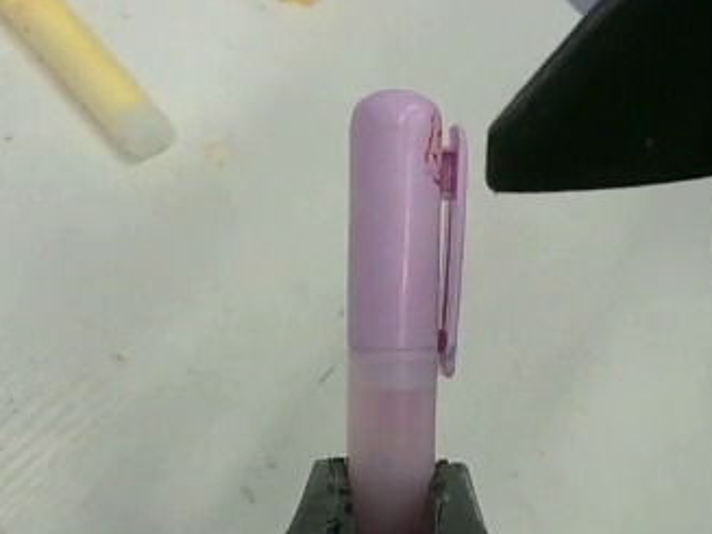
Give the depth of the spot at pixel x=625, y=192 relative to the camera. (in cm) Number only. 53.1
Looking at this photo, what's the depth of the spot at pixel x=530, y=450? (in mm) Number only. 382
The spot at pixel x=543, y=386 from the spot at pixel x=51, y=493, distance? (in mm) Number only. 230
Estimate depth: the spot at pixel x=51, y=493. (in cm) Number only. 27.3
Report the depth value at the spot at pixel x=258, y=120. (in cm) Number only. 39.9
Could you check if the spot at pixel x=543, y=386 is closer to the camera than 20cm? No.
